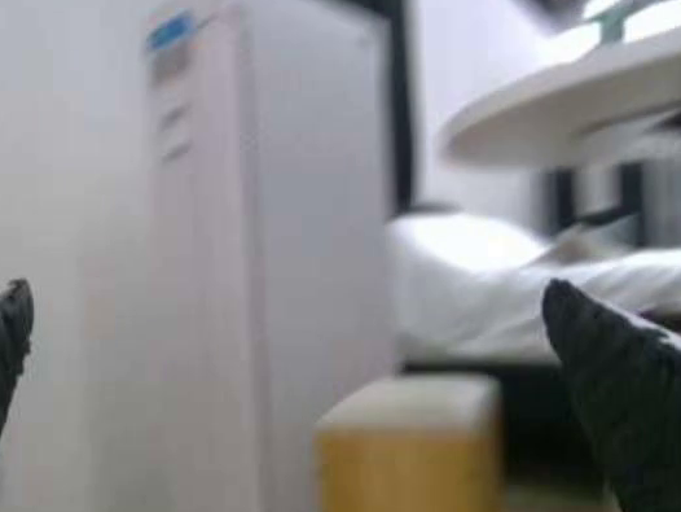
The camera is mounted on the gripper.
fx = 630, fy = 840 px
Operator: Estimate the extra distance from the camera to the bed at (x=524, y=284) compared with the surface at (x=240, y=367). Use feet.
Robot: 2.6 ft
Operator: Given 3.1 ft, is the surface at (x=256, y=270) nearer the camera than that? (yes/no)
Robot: no
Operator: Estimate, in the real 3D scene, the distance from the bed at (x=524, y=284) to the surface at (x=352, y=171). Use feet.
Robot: 2.5 ft
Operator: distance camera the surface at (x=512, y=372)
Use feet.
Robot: 6.7 ft
